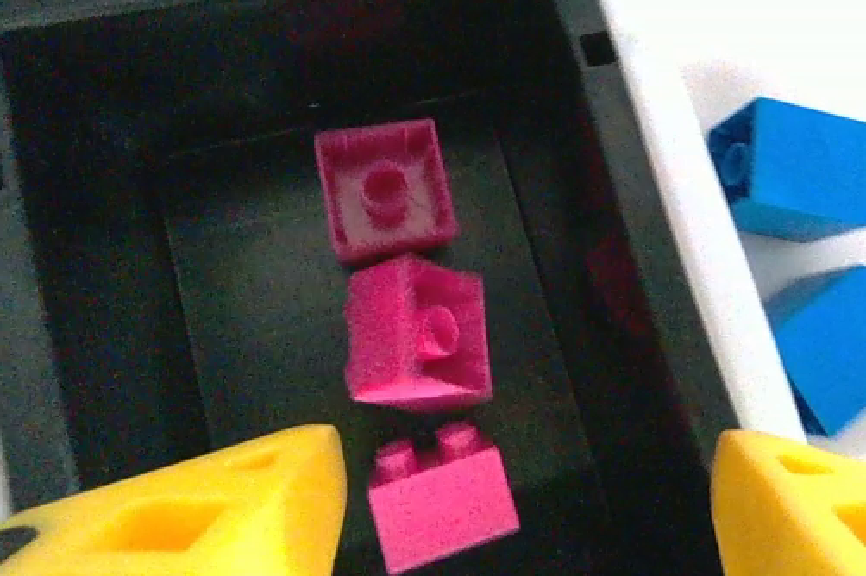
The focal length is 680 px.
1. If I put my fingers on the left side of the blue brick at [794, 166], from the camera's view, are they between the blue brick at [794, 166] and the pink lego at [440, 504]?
yes
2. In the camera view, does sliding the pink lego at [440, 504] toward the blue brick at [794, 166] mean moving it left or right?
right
